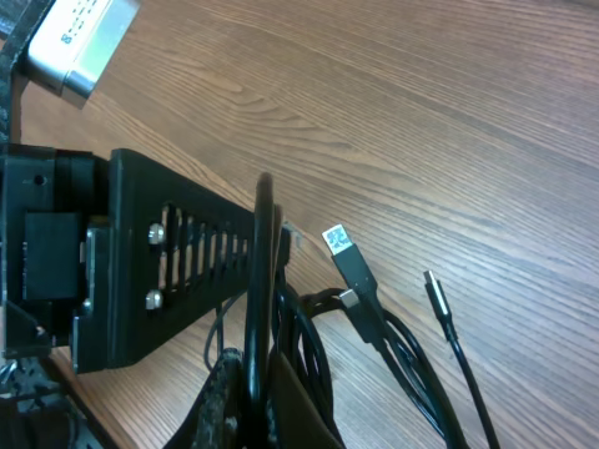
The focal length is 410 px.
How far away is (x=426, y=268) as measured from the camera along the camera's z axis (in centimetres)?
45.0

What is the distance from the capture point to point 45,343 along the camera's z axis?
0.12 m

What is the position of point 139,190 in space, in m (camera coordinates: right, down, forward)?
(-0.046, -0.010, 0.111)

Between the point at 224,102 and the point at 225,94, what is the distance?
14 mm

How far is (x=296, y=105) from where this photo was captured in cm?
54.0

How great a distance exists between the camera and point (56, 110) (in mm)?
677

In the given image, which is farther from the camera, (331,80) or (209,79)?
(209,79)

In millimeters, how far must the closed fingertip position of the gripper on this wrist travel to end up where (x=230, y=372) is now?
18

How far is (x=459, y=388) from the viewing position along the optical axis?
417mm

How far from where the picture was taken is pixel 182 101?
0.60 meters

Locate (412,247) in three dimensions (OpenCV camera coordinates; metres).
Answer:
(0.123, 0.025, 0.459)

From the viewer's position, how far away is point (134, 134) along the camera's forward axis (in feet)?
2.01

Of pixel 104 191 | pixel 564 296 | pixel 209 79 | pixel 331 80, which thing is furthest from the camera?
pixel 209 79

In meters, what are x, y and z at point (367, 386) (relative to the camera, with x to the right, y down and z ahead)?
(0.071, 0.173, 0.441)

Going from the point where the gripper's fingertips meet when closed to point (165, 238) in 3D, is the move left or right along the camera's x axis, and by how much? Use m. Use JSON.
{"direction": "left", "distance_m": 0.034}

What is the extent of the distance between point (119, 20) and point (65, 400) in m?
0.54

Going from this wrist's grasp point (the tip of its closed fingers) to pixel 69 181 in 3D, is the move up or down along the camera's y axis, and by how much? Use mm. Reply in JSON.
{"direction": "up", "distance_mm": 48}

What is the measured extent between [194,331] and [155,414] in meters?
0.12

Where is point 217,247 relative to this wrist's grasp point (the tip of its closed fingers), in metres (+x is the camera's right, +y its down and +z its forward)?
(-0.022, -0.026, 0.053)

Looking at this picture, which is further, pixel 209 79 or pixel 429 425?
pixel 209 79

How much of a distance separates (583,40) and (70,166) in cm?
53.5

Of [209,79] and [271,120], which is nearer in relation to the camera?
[271,120]

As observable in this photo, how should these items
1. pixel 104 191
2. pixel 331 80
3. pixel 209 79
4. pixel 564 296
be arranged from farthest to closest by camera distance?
pixel 209 79 > pixel 331 80 > pixel 564 296 > pixel 104 191

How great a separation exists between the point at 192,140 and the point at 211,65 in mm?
121

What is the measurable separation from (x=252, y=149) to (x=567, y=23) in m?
0.38

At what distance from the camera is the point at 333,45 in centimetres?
54.4

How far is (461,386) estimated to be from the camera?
417 mm
